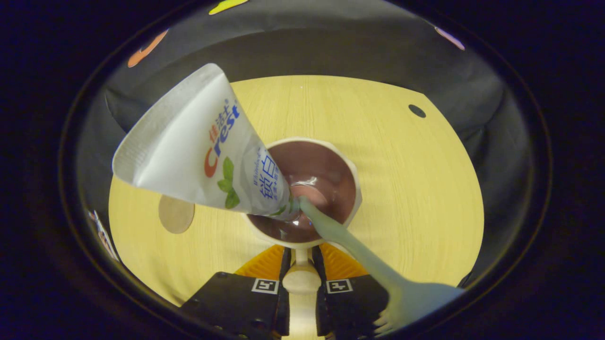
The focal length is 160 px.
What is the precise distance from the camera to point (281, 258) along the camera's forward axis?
100mm

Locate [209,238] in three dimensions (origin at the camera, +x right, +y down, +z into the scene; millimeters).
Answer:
(-137, 106, 168)

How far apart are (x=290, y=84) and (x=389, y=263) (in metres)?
0.463

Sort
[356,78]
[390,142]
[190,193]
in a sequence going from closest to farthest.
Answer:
[190,193] → [390,142] → [356,78]

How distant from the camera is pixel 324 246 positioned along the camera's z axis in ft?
0.387

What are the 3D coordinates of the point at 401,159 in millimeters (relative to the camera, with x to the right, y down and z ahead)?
(172, -28, 225)

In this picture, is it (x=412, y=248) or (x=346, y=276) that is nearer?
(x=346, y=276)

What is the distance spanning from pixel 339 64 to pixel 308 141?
36.9 cm

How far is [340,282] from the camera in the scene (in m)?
0.063

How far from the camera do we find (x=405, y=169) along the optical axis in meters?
0.217

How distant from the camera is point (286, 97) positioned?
29.5 cm

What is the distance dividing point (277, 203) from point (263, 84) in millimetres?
387

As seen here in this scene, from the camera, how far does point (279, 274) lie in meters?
0.076

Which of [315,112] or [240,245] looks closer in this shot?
[240,245]

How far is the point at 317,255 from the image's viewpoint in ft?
0.338

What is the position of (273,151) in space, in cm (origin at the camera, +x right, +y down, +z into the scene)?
(-2.3, -2.0, 11.6)

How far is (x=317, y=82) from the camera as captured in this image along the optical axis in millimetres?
324

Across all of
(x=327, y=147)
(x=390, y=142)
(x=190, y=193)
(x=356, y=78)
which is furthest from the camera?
(x=356, y=78)

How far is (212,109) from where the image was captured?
0.039m

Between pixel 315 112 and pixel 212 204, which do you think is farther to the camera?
pixel 315 112

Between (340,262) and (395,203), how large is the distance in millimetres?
153

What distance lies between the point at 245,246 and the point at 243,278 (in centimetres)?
11.9

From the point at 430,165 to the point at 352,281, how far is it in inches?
11.27
